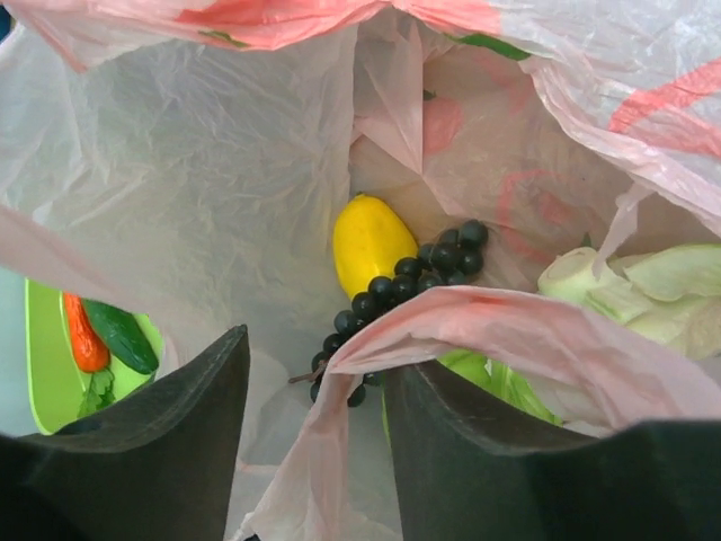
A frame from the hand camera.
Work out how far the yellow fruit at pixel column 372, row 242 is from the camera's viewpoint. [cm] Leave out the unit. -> 34.9
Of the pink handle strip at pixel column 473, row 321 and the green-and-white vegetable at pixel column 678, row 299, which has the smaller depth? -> pink handle strip
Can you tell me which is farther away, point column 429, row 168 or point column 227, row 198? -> point column 429, row 168
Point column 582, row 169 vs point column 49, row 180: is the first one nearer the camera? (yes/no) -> no
